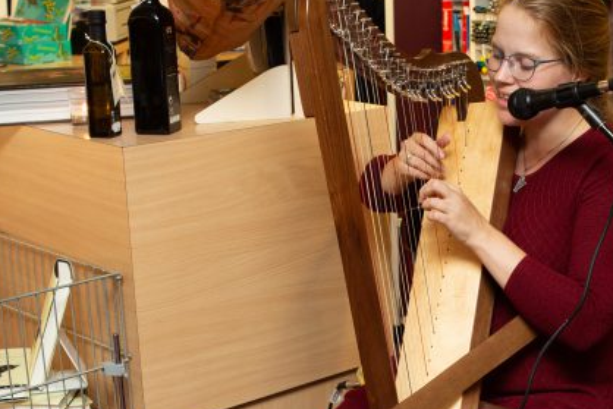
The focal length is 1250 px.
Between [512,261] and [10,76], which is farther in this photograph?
[10,76]

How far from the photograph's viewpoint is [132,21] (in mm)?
2236

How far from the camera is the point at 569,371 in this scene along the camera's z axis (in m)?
2.09

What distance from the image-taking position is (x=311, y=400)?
248 centimetres

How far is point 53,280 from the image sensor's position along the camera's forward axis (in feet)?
7.64

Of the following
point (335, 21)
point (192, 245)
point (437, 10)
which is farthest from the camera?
point (437, 10)

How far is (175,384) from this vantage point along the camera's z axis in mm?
2235

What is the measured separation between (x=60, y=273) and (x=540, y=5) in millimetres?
929

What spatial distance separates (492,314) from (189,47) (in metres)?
0.82

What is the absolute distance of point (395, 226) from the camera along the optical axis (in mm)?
2585

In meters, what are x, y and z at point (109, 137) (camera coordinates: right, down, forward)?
(-0.34, -0.11, 2.22)

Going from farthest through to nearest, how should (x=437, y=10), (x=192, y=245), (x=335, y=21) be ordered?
(x=437, y=10)
(x=192, y=245)
(x=335, y=21)

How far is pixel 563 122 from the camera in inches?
84.6

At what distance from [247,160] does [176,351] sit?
359 millimetres

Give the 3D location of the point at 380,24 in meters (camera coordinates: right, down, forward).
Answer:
(0.27, -0.64, 4.54)

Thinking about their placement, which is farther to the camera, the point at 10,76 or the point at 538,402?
the point at 10,76

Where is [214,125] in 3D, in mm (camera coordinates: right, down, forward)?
(-163, -141, 2306)

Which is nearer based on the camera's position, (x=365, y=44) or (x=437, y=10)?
(x=365, y=44)

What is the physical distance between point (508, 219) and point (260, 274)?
0.48m

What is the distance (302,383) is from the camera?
2.44 meters

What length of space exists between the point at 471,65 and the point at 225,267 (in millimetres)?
577

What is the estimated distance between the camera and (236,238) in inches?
89.2

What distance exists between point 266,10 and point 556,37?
0.63 meters
